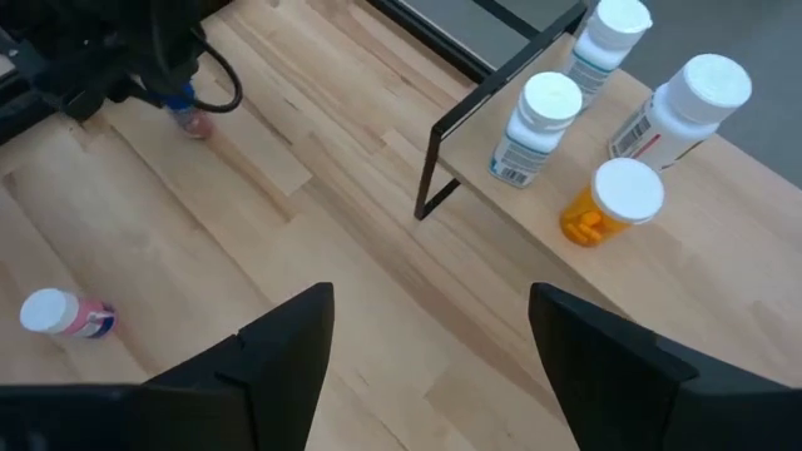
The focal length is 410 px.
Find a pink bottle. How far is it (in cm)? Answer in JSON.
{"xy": [57, 313], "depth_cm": 35.8}
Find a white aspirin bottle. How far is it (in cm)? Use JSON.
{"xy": [619, 23], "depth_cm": 29.4}
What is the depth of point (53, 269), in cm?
45.0
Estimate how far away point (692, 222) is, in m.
0.327
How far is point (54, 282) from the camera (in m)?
0.445
